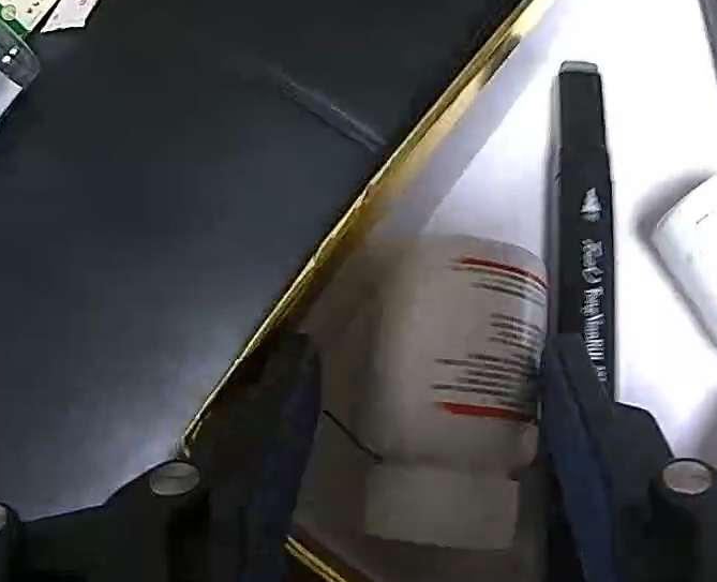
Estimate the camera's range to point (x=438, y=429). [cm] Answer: It's roughly 11.6 centimetres from the lens.
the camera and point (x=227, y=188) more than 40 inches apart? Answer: no
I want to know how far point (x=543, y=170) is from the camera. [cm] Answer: Somewhere near 16.3 centimetres.
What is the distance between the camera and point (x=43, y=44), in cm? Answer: 66.4 centimetres, roughly.
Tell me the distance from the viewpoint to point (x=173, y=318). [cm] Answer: Point (x=173, y=318) sits about 55.2 centimetres away.
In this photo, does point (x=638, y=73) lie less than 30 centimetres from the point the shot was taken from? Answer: yes
